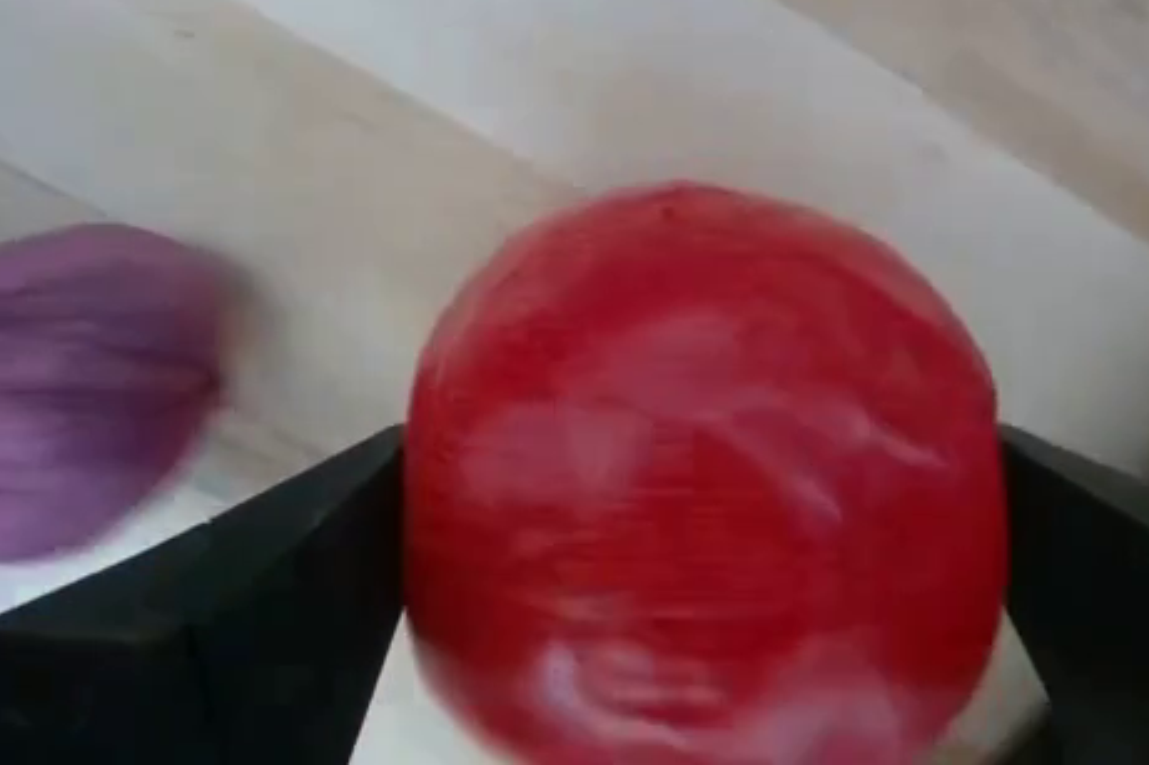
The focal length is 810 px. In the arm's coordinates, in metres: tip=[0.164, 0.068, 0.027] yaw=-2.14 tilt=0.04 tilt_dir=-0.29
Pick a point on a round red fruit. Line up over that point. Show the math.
Round red fruit: at (704, 467)
Spot straight below the gripper: (696, 456)
Offset right in the picture ≈ -0.001 m
Offset up in the picture ≈ 0.013 m
Picture right, in the arm's axes = (cos(yaw), sin(yaw)) = (cos(-2.14), sin(-2.14)) = (-0.539, -0.842)
Picture up, in the arm's axes = (-sin(yaw), cos(yaw)) = (0.842, -0.539)
Move = offset right × picture right + offset up × picture up = -0.001 × (-0.539, -0.842) + 0.013 × (0.842, -0.539) = (0.011, -0.006) m
Goal = tip + move = (0.164, 0.068) + (0.011, -0.006) = (0.175, 0.062) m
Distance to move = √(0.011² + (-0.006)²) = 0.013 m
Lined up before the move (within 0.02 m)? 0.013 < 0.02, so yes
